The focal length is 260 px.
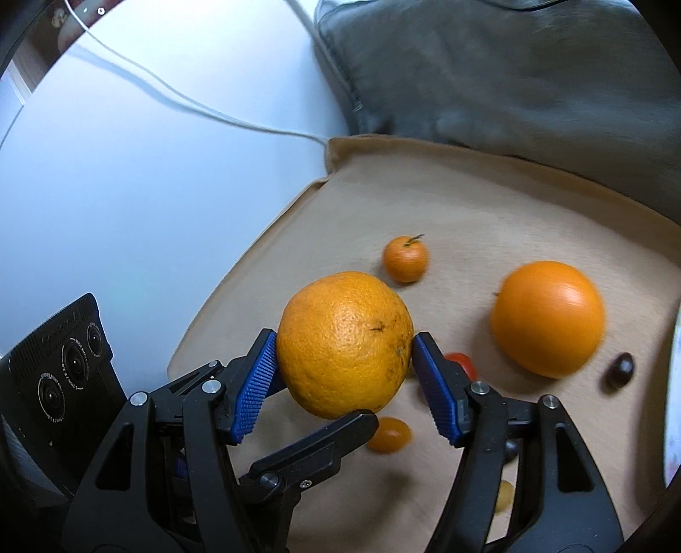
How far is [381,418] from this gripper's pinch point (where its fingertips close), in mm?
63

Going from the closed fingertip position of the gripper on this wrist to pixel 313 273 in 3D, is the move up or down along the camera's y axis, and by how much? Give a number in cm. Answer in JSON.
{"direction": "up", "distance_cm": 3.3}

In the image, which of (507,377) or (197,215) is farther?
(197,215)

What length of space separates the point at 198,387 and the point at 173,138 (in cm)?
25.6

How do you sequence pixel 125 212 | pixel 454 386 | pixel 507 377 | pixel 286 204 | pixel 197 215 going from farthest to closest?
pixel 286 204
pixel 197 215
pixel 125 212
pixel 507 377
pixel 454 386

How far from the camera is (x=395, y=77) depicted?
0.227 metres

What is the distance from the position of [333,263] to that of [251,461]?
0.203 meters

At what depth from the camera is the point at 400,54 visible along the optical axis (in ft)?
0.640

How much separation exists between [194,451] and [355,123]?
369 millimetres

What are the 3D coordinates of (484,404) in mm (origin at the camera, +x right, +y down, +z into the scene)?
(43, 41, 63)

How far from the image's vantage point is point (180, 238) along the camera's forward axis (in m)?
0.257

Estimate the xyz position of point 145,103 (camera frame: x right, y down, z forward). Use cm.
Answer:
(-19.7, -16.7, 16.7)

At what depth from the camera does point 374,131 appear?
29.7 centimetres

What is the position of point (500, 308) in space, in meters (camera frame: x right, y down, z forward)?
(0.088, 0.021, 0.126)

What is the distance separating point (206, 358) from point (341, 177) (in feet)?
0.923

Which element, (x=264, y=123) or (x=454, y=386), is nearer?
(x=454, y=386)

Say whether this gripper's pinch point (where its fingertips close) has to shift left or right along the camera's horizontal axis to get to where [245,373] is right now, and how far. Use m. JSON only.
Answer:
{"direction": "left", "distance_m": 0.034}

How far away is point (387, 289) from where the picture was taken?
11.2 centimetres

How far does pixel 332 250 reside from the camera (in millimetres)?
265

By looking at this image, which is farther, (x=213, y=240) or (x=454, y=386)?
(x=213, y=240)

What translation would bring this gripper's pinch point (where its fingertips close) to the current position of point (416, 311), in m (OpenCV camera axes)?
(0.055, -0.005, 0.061)

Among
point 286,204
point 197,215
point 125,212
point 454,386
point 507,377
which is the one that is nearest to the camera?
point 454,386

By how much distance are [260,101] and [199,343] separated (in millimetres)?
301

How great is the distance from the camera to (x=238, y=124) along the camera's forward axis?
24.6 centimetres

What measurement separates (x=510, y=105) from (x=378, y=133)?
0.589ft

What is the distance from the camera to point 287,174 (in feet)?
1.033

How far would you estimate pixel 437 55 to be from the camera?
167 millimetres
